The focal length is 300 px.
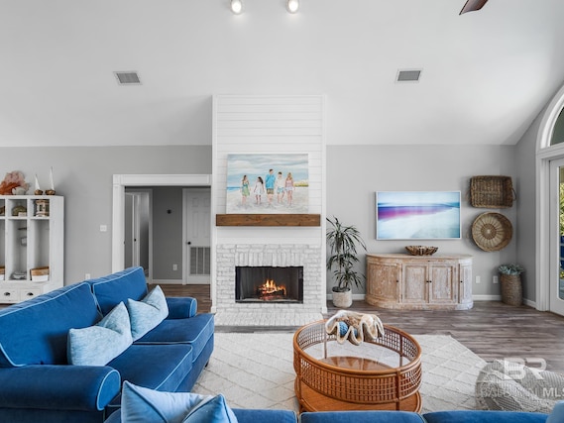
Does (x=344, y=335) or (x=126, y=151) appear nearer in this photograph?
(x=344, y=335)

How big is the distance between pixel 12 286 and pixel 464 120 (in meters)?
7.23

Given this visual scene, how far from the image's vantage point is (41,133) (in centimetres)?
483

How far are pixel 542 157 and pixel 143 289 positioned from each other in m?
5.47

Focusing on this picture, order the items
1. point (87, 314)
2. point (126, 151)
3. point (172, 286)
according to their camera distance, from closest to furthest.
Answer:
point (87, 314), point (126, 151), point (172, 286)

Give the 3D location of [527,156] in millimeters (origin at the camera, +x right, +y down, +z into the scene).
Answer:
(3799, -858, 4622)

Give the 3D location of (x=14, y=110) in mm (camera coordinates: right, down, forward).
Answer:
(-3898, -1475, 4454)

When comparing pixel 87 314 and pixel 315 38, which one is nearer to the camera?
pixel 87 314

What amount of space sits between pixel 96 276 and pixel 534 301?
22.2 ft

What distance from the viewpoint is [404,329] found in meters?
3.62

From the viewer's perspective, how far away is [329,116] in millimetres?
4550

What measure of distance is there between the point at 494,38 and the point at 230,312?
4.67 m

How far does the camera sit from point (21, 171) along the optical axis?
5057mm

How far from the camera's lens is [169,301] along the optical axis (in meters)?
2.81

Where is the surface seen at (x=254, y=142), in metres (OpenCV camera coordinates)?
(-0.38, -0.95, 4.15)

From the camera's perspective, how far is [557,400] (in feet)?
5.80

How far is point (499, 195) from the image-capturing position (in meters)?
4.79

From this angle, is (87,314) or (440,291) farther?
(440,291)

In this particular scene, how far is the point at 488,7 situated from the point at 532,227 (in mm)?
3183

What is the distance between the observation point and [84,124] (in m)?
4.67

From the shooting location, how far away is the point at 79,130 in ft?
15.7

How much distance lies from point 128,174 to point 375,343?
451cm

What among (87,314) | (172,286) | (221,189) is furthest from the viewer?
(172,286)
